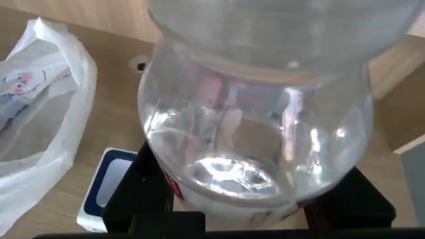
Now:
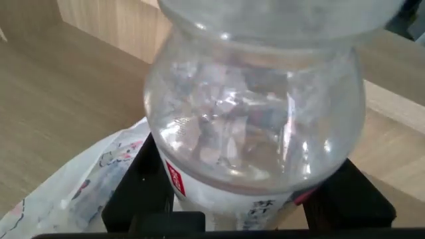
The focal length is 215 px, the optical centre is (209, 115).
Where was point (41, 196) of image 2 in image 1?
out of view
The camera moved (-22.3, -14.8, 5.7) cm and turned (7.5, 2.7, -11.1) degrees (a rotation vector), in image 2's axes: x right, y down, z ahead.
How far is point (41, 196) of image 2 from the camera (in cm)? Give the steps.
Same point in image 1: out of view, so can't triangulate
Estimated depth ≈ 25.8 cm
